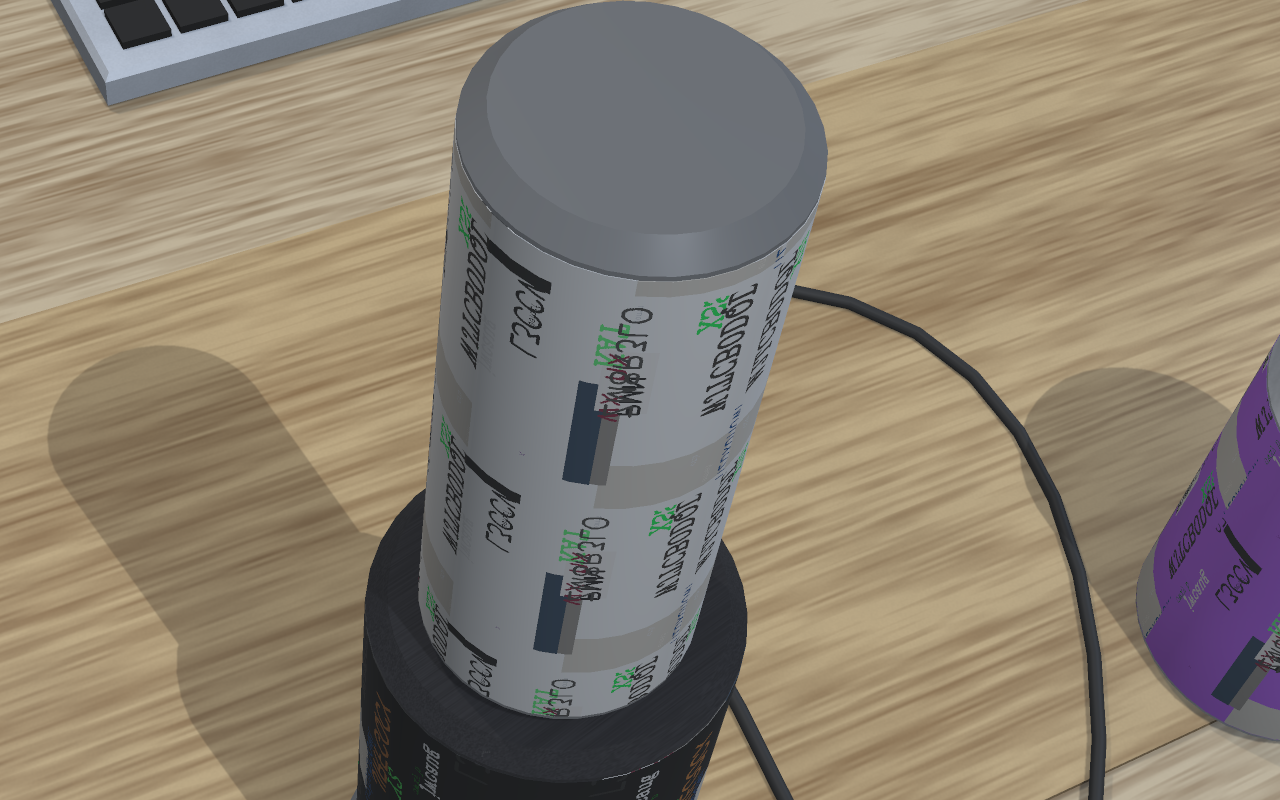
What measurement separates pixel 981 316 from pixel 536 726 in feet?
1.002

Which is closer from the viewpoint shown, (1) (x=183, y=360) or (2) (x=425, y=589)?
(2) (x=425, y=589)

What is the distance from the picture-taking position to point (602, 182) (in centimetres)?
28.4

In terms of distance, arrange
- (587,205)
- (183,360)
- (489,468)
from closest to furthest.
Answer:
(587,205)
(489,468)
(183,360)

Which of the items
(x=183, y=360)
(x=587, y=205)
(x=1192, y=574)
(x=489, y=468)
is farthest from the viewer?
(x=183, y=360)

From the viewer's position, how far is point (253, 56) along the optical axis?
26.44 inches

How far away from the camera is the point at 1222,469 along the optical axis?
1.744 ft

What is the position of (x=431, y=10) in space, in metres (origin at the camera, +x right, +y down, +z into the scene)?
(-0.069, -0.129, 0.697)

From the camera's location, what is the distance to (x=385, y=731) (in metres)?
0.404

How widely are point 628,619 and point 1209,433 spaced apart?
0.329 m

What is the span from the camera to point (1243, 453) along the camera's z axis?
518 millimetres

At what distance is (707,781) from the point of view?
1.782ft

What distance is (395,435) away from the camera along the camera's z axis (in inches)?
23.44

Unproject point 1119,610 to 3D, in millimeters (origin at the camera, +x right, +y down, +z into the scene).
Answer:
(135, 59, 591)

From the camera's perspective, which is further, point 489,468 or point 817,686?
point 817,686

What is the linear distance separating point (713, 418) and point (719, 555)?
101 millimetres

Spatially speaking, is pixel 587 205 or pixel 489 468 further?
pixel 489 468

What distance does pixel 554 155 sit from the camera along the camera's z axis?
0.286 metres

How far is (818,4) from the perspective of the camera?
0.728m

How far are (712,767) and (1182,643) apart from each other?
131mm

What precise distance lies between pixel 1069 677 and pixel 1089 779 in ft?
0.104

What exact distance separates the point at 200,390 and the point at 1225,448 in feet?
0.922

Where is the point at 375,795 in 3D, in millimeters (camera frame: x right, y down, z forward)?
(-54, 81, 432)
